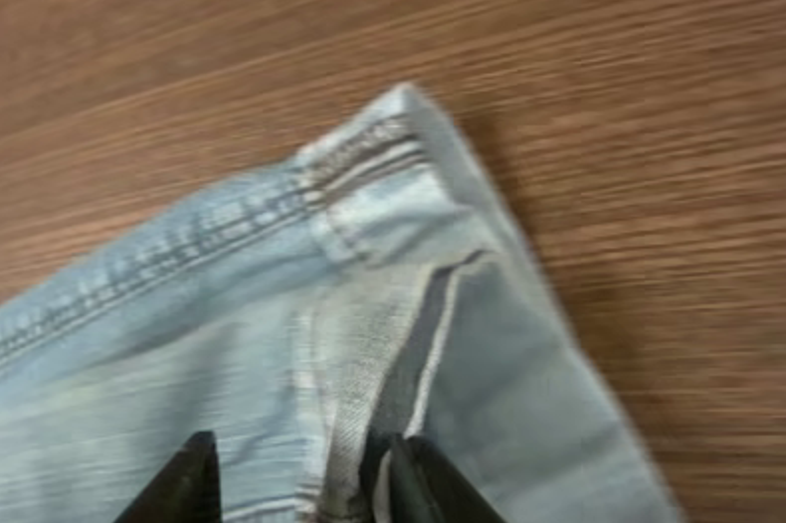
Operator: does the gripper's pointing line pass within 1.2 inches of the denim at x=319, y=315
Robot: yes
